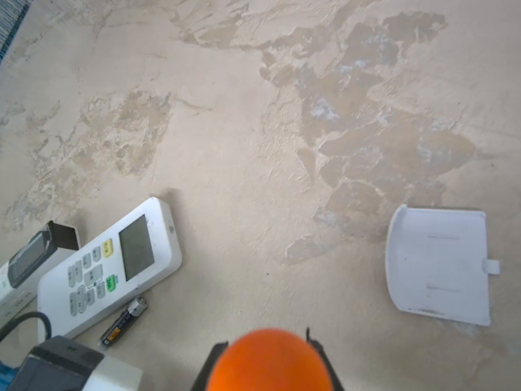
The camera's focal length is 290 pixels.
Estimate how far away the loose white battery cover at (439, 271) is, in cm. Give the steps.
Real size ≈ 5.0 cm
Opposite edges: (433, 316), (450, 209)
Size in the image = √((450 - 433)² + (316 - 209)²) = 108 px
Distance = focal length · real size / size in the image = 290 · 5.0 / 108 = 13.4 cm
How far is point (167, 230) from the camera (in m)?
0.203
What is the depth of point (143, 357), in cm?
19.7
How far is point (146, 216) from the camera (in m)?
0.213
